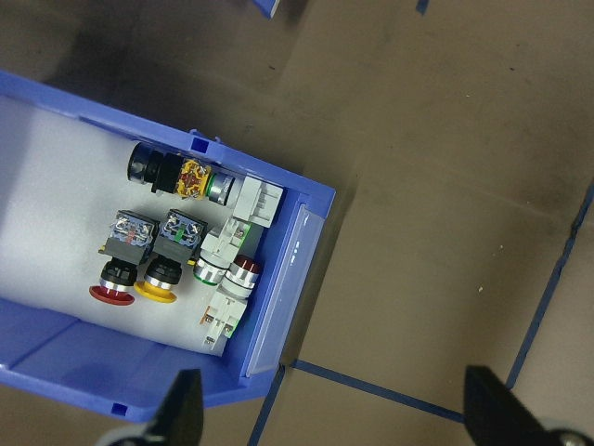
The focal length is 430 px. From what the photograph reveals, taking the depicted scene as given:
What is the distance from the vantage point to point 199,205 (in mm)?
398

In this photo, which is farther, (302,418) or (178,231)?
(302,418)

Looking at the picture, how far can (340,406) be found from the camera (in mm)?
463

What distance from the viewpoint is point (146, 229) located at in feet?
1.22

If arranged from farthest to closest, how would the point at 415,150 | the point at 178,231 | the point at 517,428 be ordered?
1. the point at 415,150
2. the point at 178,231
3. the point at 517,428

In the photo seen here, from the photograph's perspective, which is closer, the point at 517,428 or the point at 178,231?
the point at 517,428

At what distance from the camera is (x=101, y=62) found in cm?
41.3

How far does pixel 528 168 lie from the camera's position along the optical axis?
0.45 metres

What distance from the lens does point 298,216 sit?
0.35m

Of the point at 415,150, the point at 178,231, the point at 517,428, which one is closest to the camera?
the point at 517,428

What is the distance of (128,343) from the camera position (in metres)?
0.40

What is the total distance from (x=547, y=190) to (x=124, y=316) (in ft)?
1.47

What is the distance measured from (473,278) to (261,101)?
28.8cm

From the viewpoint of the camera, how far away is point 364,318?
45.4 cm

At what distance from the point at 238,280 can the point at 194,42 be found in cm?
23.3

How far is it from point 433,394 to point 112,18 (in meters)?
0.51

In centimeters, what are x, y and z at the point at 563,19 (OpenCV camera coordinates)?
(26.7, -20.6, 43.2)

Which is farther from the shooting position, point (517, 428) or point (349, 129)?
point (349, 129)

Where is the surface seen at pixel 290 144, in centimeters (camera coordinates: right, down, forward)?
(-1.1, -7.8, 43.2)

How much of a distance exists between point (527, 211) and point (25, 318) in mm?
499

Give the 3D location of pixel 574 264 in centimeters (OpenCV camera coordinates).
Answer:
(29.5, 4.5, 46.0)

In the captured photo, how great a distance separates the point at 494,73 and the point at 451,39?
0.06 m

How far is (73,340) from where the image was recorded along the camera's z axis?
375 mm
